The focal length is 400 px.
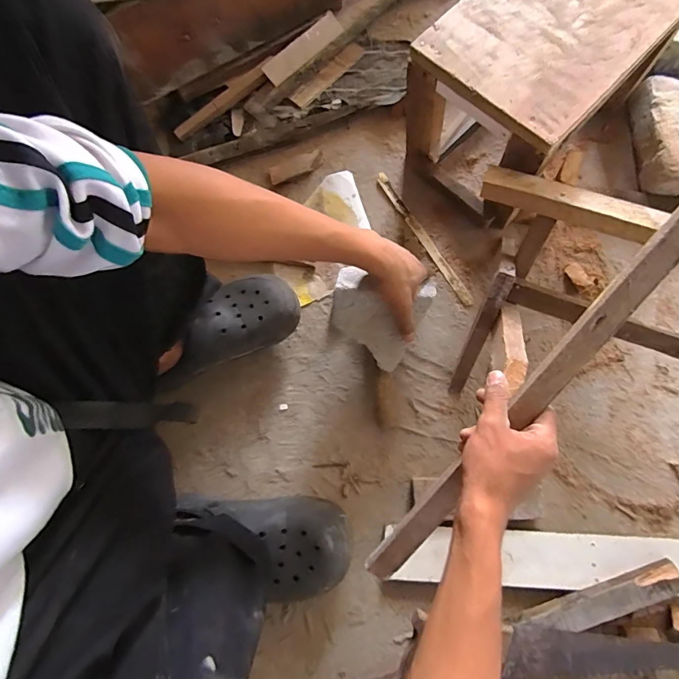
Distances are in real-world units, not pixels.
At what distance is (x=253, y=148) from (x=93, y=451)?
21.79 inches

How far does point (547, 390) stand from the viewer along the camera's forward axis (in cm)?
37.5

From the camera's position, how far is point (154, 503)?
1.376 ft

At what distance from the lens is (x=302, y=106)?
0.721 m

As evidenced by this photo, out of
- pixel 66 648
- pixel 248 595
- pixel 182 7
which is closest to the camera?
pixel 66 648

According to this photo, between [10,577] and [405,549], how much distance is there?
0.323m

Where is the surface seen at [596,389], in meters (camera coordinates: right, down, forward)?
(0.379, 0.070, 0.576)

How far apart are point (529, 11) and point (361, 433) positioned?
61.5 cm

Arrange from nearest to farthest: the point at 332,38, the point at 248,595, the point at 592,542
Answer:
the point at 248,595 < the point at 592,542 < the point at 332,38

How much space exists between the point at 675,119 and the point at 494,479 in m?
0.655

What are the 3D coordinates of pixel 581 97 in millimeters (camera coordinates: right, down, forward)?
(290, -290, 440)

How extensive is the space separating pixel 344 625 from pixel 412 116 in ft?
2.399

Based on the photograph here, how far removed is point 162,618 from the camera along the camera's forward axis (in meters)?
0.352

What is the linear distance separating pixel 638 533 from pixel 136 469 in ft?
2.034

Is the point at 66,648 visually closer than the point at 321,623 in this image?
Yes

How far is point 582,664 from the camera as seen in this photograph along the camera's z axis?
0.488 metres

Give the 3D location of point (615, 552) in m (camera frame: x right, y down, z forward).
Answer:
(0.357, 0.270, 0.522)

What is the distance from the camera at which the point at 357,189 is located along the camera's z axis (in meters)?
0.686

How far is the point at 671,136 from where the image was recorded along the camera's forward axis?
1.876ft

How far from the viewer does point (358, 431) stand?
1.985 feet

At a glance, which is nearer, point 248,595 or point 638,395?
point 248,595

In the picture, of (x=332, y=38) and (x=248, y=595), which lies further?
(x=332, y=38)

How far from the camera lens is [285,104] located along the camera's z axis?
0.720m
